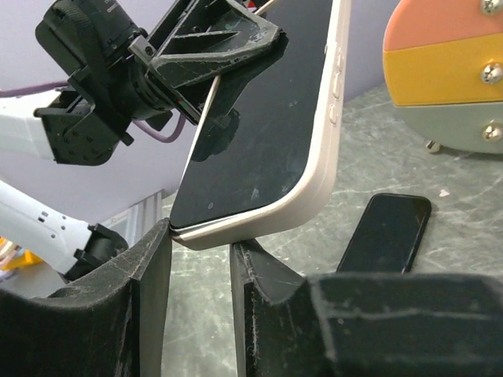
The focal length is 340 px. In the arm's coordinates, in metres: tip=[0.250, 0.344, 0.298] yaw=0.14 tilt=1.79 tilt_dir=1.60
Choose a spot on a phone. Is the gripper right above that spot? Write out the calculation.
Phone: at (385, 241)
Spot straight below the gripper: (203, 229)
Error right in the picture ≈ 0.104 m
Error up in the picture ≈ 0.192 m (as if seen from straight overhead; perspective puts the point's pixel below the landing spot)
Picture right, in the arm's axes = (cos(yaw), sin(yaw)) = (cos(0.14), sin(0.14)) = (0.990, 0.140)
Picture up, in the arm's axes = (-sin(yaw), cos(yaw)) = (-0.140, 0.990)
Move = error right · picture right + error up · picture up = 0.104 · (0.990, 0.140) + 0.192 · (-0.140, 0.990) = (0.076, 0.205) m
Goal = tip + move = (0.250, 0.344) + (0.076, 0.205) = (0.326, 0.549) m
Distance to move = √(0.076² + 0.205²) = 0.219 m
Lined up (within 0.02 m)? 0.219 ≥ 0.02, so no
